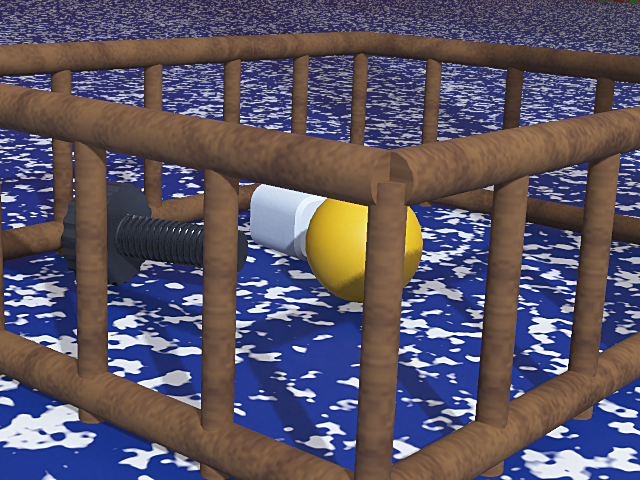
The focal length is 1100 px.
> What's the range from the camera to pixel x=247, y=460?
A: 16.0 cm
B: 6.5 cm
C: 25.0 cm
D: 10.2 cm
C: 25.0 cm
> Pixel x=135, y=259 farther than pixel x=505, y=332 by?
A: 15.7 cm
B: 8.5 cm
A: 15.7 cm
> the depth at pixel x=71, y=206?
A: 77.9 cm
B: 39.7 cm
B: 39.7 cm
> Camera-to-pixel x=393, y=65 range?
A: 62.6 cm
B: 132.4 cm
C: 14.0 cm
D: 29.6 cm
B: 132.4 cm
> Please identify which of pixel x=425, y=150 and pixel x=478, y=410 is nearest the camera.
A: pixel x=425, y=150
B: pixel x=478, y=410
A: pixel x=425, y=150
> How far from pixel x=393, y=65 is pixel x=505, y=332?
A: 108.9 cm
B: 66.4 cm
A: 108.9 cm
